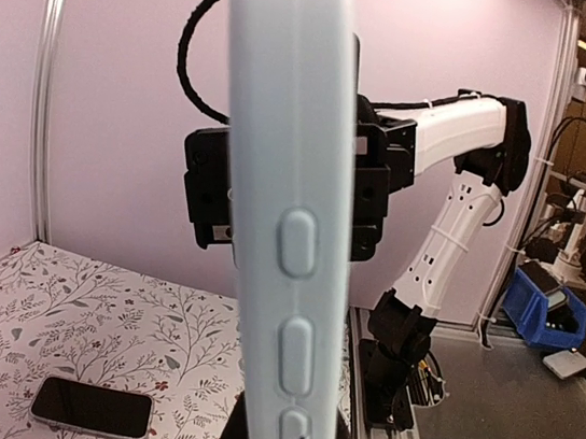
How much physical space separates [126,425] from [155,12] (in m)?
0.680

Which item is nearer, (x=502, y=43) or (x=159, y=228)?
(x=502, y=43)

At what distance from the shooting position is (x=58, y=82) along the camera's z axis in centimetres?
64.3

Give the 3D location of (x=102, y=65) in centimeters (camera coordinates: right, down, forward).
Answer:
(-38.1, -31.1, 62.5)

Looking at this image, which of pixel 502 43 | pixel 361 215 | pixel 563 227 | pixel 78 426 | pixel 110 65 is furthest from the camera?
pixel 563 227

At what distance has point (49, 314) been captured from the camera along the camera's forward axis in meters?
0.492

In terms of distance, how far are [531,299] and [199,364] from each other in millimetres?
697

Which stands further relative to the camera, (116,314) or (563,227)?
(563,227)

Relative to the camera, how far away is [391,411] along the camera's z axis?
452mm

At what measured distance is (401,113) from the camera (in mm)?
331

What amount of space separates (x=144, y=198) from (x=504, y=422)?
30.18 inches

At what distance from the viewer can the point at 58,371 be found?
1.287 feet

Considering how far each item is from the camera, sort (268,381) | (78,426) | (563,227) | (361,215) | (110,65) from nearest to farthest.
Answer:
(268,381) < (361,215) < (78,426) < (110,65) < (563,227)

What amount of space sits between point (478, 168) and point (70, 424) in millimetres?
587

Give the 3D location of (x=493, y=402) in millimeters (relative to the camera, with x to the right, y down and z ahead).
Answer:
(332, 301, 491)

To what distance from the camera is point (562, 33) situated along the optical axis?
51.0 cm

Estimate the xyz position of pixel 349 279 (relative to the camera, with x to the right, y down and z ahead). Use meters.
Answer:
(0.113, 0.119, 0.719)

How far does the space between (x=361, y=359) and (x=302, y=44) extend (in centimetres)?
59.3

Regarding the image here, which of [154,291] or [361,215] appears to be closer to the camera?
[361,215]

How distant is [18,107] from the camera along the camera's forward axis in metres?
0.591

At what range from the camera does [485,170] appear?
1.398ft

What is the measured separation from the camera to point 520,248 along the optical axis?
2.084 feet

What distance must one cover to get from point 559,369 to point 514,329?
0.563 ft
